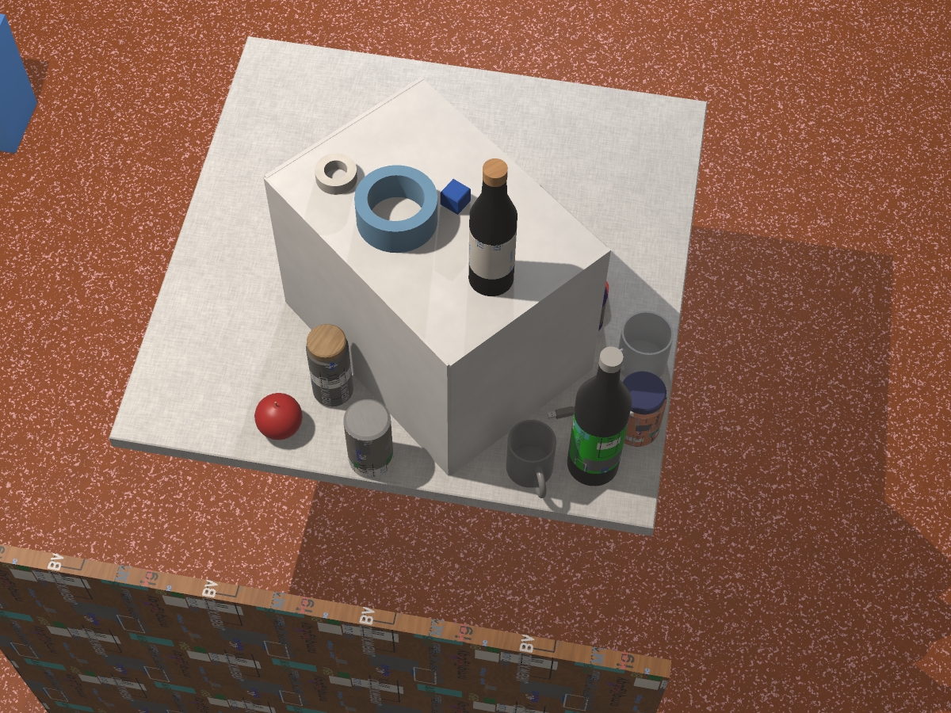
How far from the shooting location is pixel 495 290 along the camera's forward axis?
1936 millimetres

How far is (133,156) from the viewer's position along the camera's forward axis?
333.7 centimetres

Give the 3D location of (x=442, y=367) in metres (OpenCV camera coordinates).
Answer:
(-0.042, 0.015, 1.909)

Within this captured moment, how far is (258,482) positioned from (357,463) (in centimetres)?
84.5

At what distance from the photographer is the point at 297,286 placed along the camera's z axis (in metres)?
2.21

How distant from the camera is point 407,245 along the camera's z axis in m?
1.97

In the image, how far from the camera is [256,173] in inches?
96.09

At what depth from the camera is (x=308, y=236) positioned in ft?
6.67

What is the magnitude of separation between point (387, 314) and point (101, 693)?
0.65m

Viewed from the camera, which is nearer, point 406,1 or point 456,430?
point 456,430

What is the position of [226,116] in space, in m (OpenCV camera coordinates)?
(-0.420, -0.406, 2.504)

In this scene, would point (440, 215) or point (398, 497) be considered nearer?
point (440, 215)

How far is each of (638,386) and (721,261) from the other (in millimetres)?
1163

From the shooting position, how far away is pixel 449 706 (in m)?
1.79

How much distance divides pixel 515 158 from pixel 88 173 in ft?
4.13

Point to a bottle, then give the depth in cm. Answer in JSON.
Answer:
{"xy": [492, 233], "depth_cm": 182.8}

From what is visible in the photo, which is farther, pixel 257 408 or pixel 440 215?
pixel 257 408

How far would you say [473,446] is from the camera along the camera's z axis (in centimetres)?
213.9
